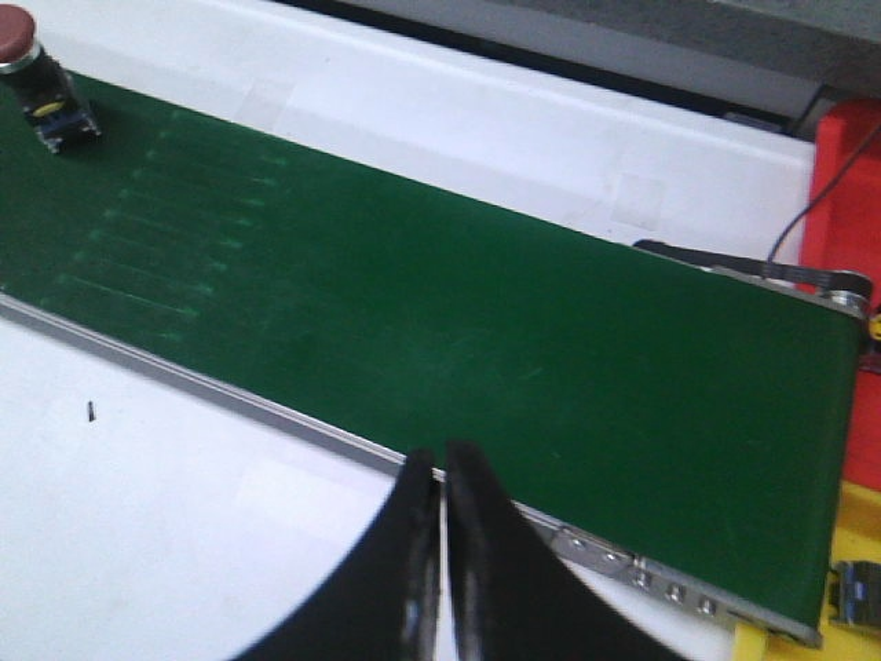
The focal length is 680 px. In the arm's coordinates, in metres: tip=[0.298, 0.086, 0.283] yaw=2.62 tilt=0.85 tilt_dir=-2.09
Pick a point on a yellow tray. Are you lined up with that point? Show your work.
Yellow tray: pixel (858, 529)
Where the gripper would land if lowered vertically: (461, 607)
Gap right in the picture ~ 0.208 m
Gap up in the picture ~ 0.040 m
Picture right, in the arm's axes = (cos(yaw), sin(yaw)) = (cos(2.62), sin(2.62)) = (-0.867, 0.498)
Picture up, in the arm's axes = (-sin(yaw), cos(yaw)) = (-0.498, -0.867)
Move = gap right * picture right + gap up * picture up = 0.208 * (-0.867, 0.498) + 0.040 * (-0.498, -0.867) = (-0.200, 0.069) m
New position = tip + move = (0.298, 0.086) + (-0.200, 0.069) = (0.098, 0.155) m
Length of the move = sqrt((-0.200)**2 + 0.069**2) = 0.212 m
Lined up (within 0.02 m)? 0.212 >= 0.02, so no
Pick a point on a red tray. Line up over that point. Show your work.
Red tray: pixel (843, 230)
Where the gripper would land if lowered vertically: (461, 607)
Gap right in the picture ~ 0.250 m
Gap up in the picture ~ 0.222 m
Picture right, in the arm's axes = (cos(yaw), sin(yaw)) = (cos(2.62), sin(2.62)) = (-0.867, 0.498)
Picture up, in the arm's axes = (-sin(yaw), cos(yaw)) = (-0.498, -0.867)
Move = gap right * picture right + gap up * picture up = 0.250 * (-0.867, 0.498) + 0.222 * (-0.498, -0.867) = (-0.327, -0.068) m
New position = tip + move = (0.298, 0.086) + (-0.327, -0.068) = (-0.029, 0.018) m
Length of the move = sqrt((-0.327)**2 + (-0.068)**2) = 0.334 m
Lined up before the move (within 0.02 m)? 0.334 >= 0.02, so no
